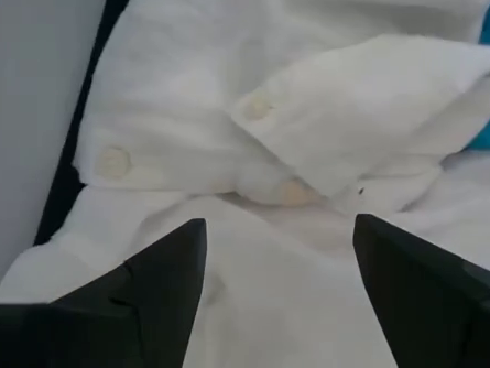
### How far in front of the end effector tip, along its axis, is the button strip near x=260, y=109? Roughly is fine. Reply in plain English.
Roughly 5 cm ahead of the tips.

### sideways + vertical offset from gripper axis to the button strip near x=260, y=109
Roughly is fine. Reply in plain English.
Approximately 1 cm to the left and 3 cm up.

